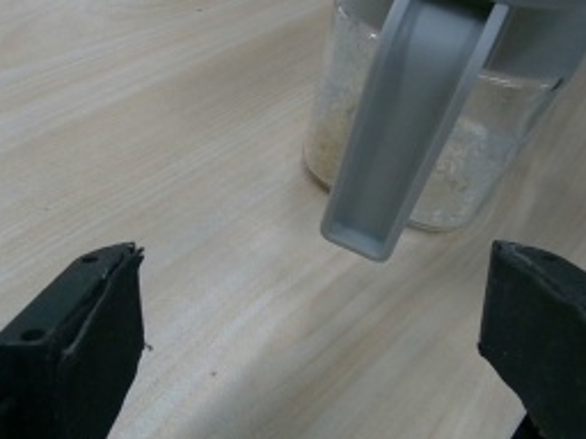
### Is the jar at x=431, y=147 farther from the camera than the spot at x=520, y=158, or is it the other way around?
spot at x=520, y=158

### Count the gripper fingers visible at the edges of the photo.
There are two gripper fingers visible.

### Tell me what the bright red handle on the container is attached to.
The handle is grey, not red; it's on a clear container.

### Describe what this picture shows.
A clear container with a grey handle stands on a light wood-grain surface, with two dark gripper fingers at the left and right edges.

